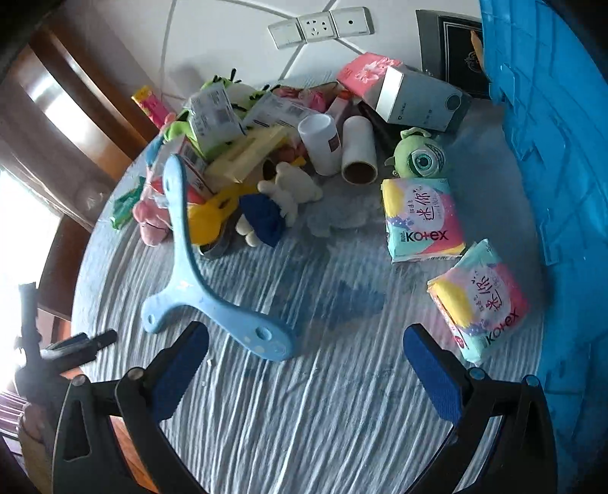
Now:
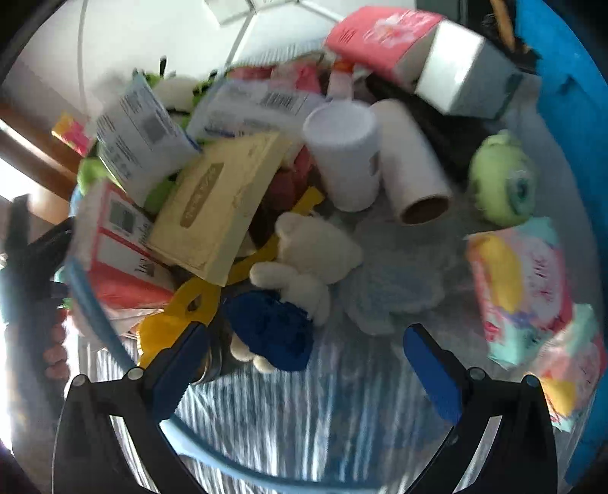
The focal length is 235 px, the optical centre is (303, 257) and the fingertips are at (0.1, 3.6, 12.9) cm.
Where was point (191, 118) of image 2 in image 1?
[247, 113]
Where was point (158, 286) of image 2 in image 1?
[203, 197]
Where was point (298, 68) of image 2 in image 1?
[313, 94]
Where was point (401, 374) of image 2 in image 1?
[329, 262]
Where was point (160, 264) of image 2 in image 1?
[207, 187]
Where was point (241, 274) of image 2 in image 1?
[253, 193]
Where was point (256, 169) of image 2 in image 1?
[273, 141]
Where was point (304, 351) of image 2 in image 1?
[276, 231]
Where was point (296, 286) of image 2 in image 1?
[278, 194]
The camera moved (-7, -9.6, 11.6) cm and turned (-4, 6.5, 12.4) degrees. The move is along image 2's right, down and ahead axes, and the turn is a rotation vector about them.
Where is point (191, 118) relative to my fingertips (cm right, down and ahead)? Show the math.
Same point in image 1: (247, 113)
Lens distortion: too large to triangulate
Depth by eye ≈ 16.3 cm
Right of the camera ≈ -9.9 cm
Down from the camera ≈ -12.3 cm
From the fingertips = (right, down, depth) − fingertips = (-9.9, -12.3, 16.3) − (0.1, 3.6, 12.9) = (-10.0, -15.9, 3.4) cm
If I closed now, would that point be between the fingertips? no
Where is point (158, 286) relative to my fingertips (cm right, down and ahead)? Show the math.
Same point in image 1: (203, 197)
Lens distortion: too large to triangulate
Depth by eye ≈ 16.4 cm
Right of the camera ≈ -11.8 cm
Down from the camera ≈ 2.4 cm
From the fingertips = (right, down, depth) − fingertips = (-11.8, 2.4, 16.4) − (0.1, 3.6, 12.9) = (-11.9, -1.2, 3.5) cm
If I closed now, would that point be between the fingertips? no
